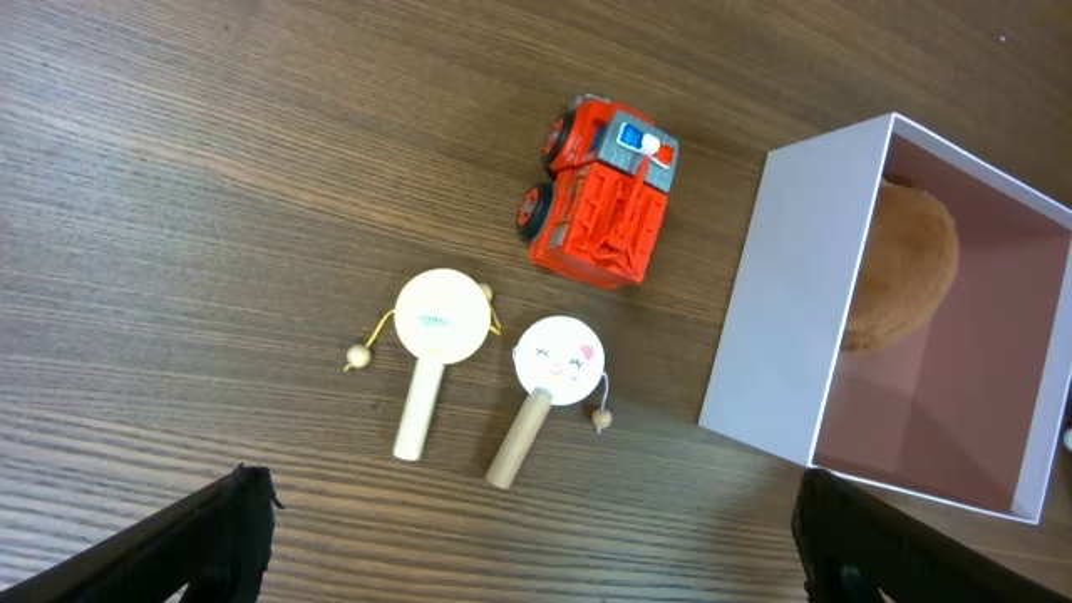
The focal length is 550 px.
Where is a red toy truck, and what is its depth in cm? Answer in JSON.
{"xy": [590, 216], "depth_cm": 25.4}
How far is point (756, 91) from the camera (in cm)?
36.6
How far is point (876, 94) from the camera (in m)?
0.402
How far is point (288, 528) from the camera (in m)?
0.276
